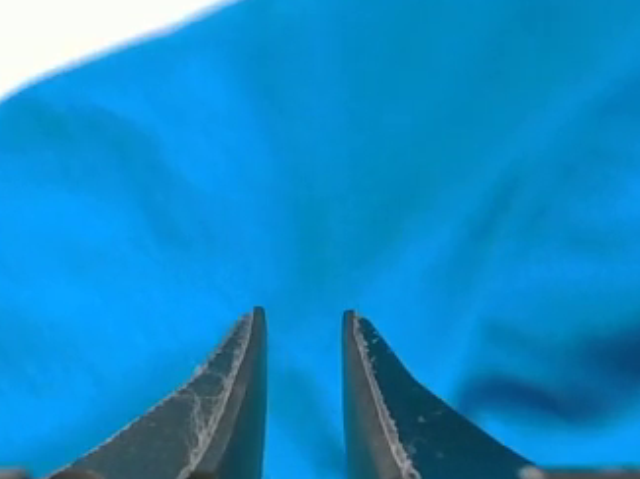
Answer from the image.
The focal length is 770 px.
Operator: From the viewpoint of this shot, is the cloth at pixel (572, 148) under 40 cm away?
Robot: Yep
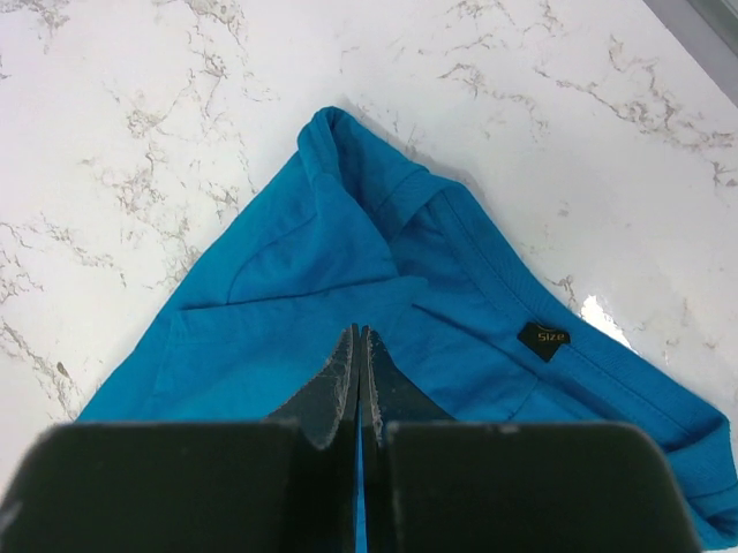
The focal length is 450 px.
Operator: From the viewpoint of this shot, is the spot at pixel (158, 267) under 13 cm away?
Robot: Nope
